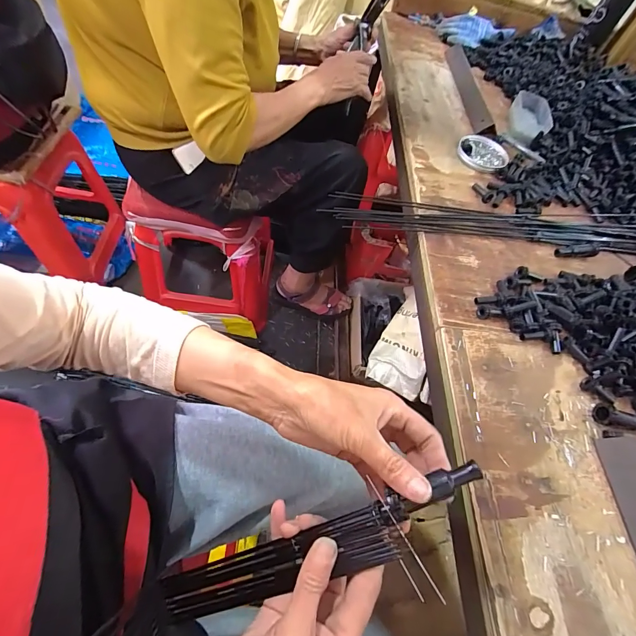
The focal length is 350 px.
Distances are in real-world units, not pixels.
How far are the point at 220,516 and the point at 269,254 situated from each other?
36.27 inches

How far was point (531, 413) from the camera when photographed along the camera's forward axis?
1.300 feet

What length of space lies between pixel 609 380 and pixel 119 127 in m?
0.836

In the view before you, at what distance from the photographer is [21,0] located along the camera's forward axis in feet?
2.215

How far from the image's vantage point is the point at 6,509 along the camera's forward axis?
191 millimetres

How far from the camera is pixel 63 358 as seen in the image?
12.90 inches

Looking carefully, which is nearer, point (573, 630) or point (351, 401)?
point (351, 401)

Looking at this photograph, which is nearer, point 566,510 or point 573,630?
point 573,630

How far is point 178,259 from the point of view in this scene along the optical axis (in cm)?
127.9

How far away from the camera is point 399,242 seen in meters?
1.318

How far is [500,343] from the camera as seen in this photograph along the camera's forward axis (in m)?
0.437

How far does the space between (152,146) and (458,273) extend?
1.904ft

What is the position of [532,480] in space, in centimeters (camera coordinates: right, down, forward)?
(21.7, 16.4, 35.7)

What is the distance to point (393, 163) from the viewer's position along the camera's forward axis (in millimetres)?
1059

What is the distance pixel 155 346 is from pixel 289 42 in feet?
2.570

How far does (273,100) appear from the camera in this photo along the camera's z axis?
58.5 cm

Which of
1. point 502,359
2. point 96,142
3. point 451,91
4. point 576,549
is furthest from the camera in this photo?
point 96,142

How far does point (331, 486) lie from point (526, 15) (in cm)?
117.9

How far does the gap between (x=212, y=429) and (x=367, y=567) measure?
0.755 feet

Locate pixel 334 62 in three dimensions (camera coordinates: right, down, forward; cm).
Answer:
(3.1, -48.1, 66.4)

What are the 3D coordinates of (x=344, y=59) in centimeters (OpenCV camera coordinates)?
(4.9, -48.7, 66.7)

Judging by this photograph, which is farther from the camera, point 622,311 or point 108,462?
point 622,311

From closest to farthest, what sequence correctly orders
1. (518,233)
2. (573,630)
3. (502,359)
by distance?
(573,630) < (502,359) < (518,233)
